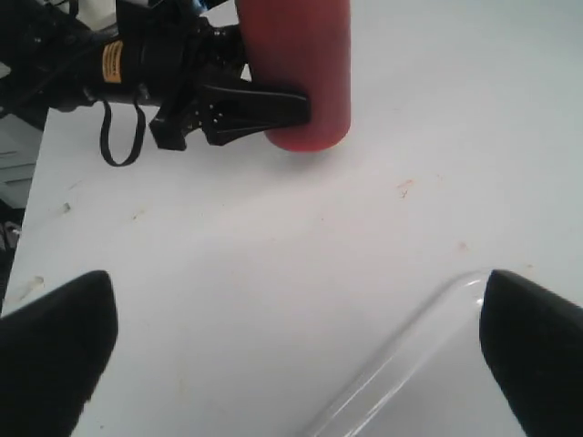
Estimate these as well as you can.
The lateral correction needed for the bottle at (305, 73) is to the right.
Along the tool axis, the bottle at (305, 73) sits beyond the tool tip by 20 cm.
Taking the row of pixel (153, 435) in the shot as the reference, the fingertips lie above it.
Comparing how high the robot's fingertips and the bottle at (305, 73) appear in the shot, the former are lower.
